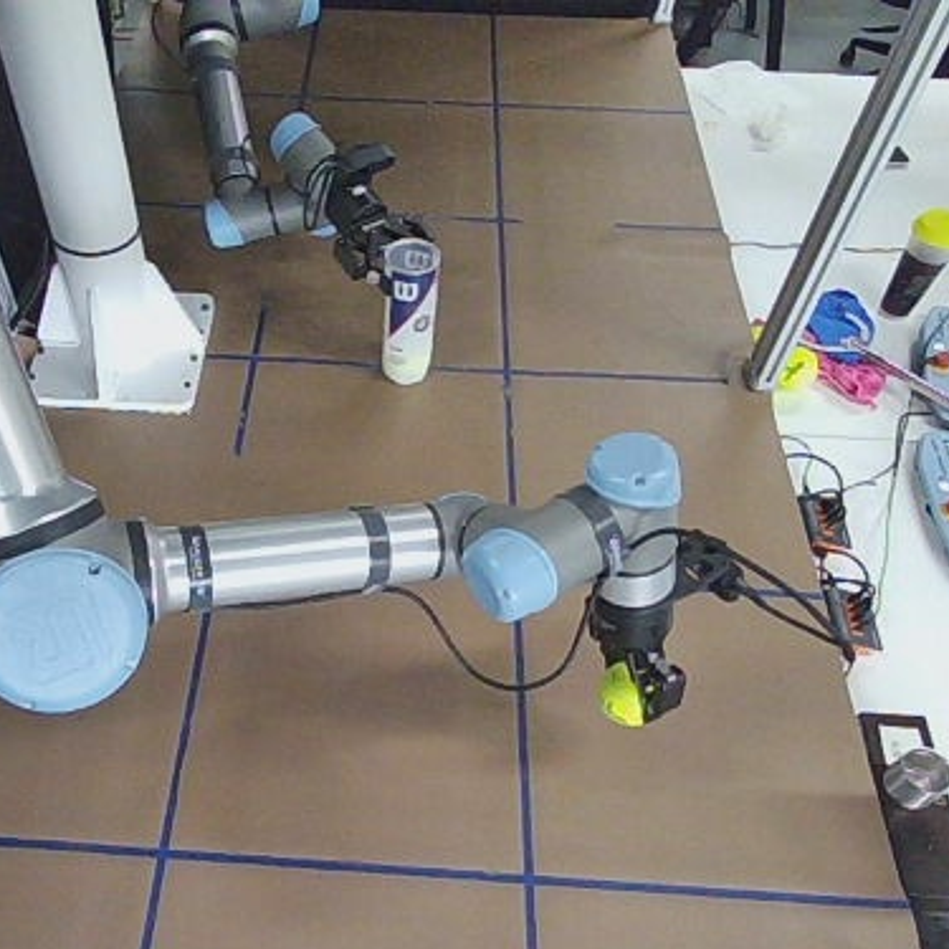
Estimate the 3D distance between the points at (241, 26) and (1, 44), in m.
0.612
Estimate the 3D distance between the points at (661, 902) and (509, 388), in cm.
79.3
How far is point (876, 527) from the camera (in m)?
1.418
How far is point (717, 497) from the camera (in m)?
1.322
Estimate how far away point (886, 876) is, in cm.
100.9
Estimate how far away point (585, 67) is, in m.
2.043
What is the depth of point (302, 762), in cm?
108.6
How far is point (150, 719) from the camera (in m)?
1.116
